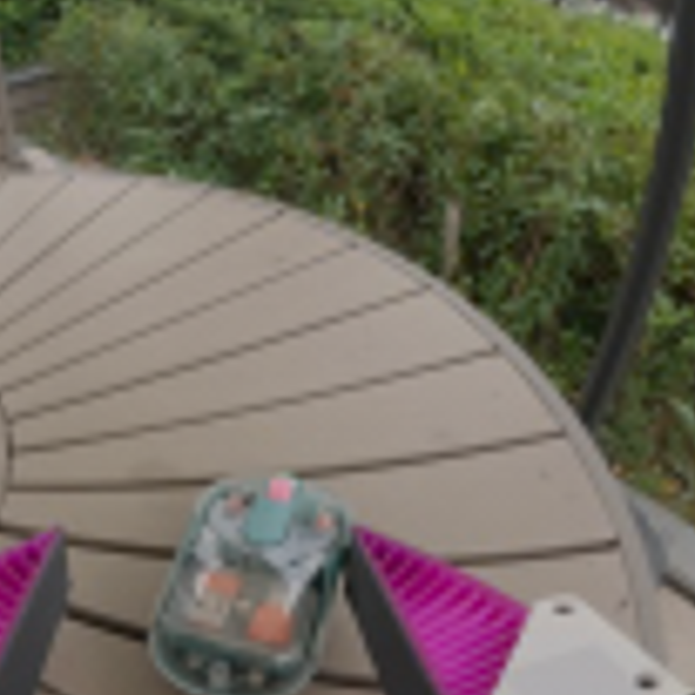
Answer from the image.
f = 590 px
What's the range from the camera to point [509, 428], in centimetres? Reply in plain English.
The range from the camera to point [509, 428] is 29.7 centimetres.
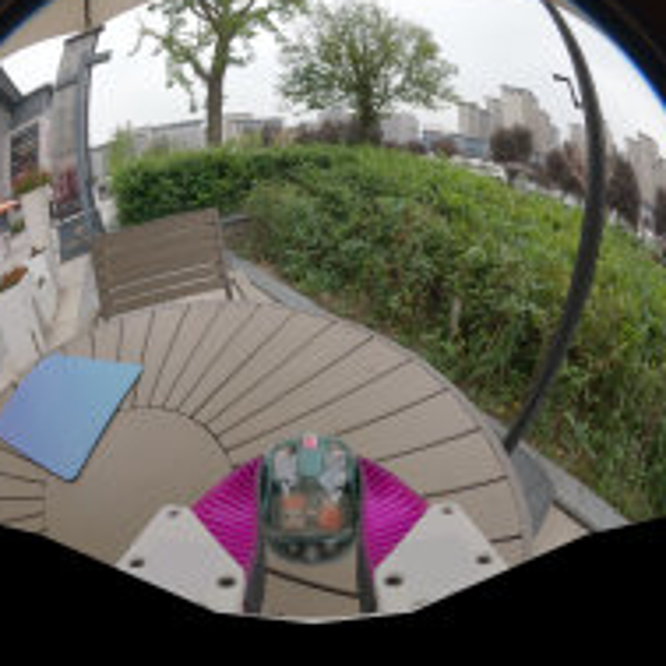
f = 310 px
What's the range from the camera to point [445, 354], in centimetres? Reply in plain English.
The range from the camera to point [445, 354] is 156.5 centimetres.
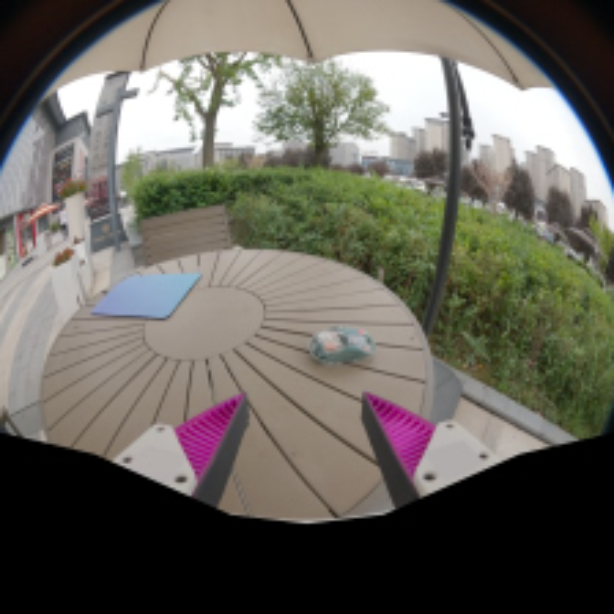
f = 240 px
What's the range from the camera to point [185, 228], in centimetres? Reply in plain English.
The range from the camera to point [185, 228] is 108.4 centimetres.
